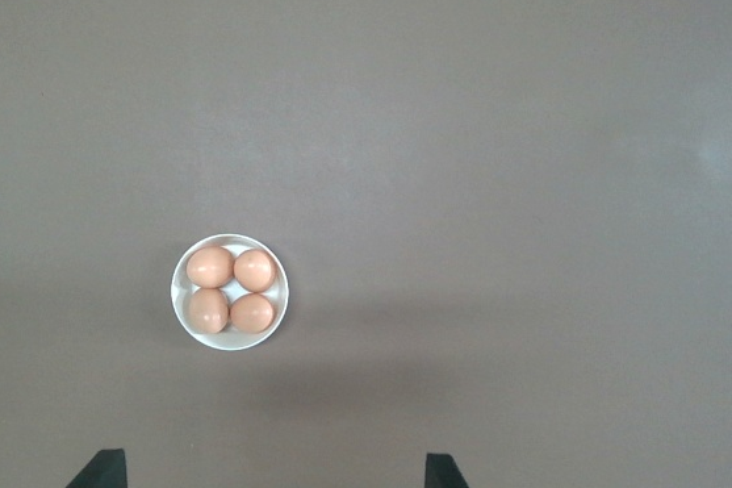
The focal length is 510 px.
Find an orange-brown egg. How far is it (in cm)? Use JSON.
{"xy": [254, 270], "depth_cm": 50.9}
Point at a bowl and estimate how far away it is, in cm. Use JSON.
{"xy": [230, 337], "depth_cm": 53.4}
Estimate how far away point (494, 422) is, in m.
0.576
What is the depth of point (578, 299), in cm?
56.0
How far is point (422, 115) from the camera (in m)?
0.538
